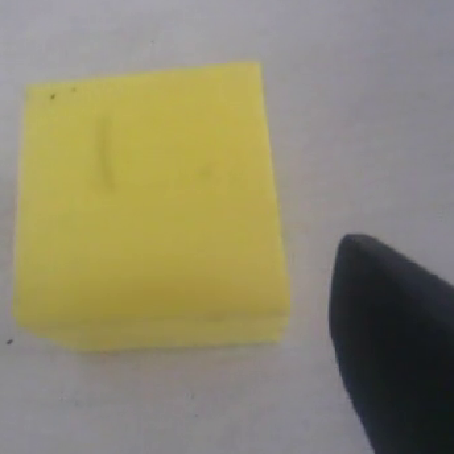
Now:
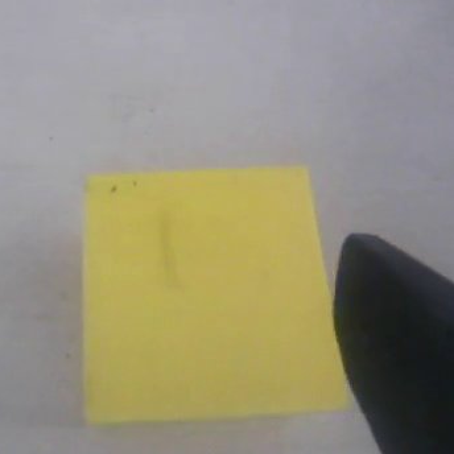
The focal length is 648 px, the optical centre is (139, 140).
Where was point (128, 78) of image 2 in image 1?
[126, 10]
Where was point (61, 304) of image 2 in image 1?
hidden
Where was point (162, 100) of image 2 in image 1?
[163, 27]
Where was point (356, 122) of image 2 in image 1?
[376, 18]
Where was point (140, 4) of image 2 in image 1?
out of view
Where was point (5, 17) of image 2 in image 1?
out of view
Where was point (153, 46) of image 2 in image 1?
out of view
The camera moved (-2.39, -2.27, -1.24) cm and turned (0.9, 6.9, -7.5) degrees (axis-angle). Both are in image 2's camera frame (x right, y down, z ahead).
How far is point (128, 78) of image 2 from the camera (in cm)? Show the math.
Same point in image 1: (126, 10)
Lens distortion: small
Corrected for the turn = (126, 10) rotated by (-0.9, -6.9, 7.5) degrees = (64, 14)
Disparity in x = 64 − 128 = -64 px
Pixels from centre = 64 − 139 = -75 px
Depth = (focal length × move right − pixels from centre × move ahead) / disparity = (648 × (-2.39) − (-75) × (-1.24)) / (-64) = (-1548.72 − 93) / (-64) = -1641.72 / (-64) = 25.7 cm
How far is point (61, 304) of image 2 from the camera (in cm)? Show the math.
Same point in image 1: hidden, so can't triangulate
Depth ≈ 21.4 cm
